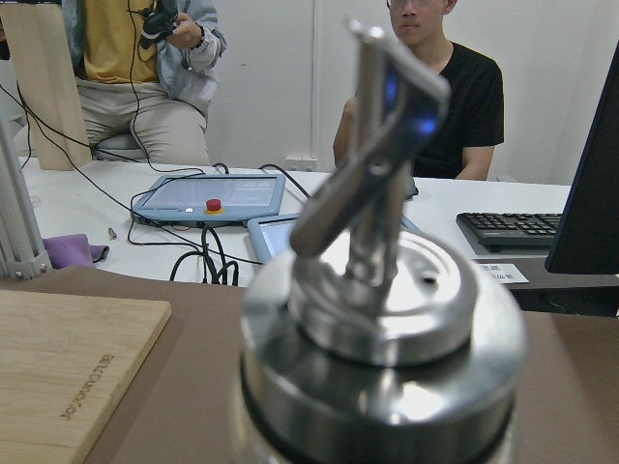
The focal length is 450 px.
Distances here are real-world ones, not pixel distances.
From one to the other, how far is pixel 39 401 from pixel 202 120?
1258 mm

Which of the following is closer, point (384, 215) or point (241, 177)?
point (384, 215)

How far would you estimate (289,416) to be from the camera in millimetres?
129

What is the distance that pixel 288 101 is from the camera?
2.28 m

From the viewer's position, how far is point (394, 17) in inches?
49.91

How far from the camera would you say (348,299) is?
0.446ft

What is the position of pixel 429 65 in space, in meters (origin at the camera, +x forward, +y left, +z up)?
(1.317, -0.351, 0.488)

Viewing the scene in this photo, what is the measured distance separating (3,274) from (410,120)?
1.854 ft

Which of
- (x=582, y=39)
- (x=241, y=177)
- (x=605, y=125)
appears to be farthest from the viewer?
(x=582, y=39)

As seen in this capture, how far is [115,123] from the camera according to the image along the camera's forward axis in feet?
4.89

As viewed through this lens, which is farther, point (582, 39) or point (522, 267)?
point (582, 39)

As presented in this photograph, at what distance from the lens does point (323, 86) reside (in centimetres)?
223.9

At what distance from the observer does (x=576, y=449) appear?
1.098 feet

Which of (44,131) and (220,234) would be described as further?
(44,131)

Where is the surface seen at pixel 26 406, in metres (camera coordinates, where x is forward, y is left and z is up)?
(0.344, 0.220, -0.136)

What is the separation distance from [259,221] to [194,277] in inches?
6.82

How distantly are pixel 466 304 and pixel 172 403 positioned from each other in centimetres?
30.9

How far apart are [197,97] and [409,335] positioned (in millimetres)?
1579

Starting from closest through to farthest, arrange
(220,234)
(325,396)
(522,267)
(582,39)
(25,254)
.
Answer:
(325,396)
(25,254)
(522,267)
(220,234)
(582,39)

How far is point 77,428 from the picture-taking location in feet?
1.07

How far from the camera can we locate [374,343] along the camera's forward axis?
12.6 centimetres

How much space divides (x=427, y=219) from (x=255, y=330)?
2.677ft

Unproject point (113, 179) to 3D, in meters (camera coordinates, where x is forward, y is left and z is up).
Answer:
(1.120, 0.493, 0.129)
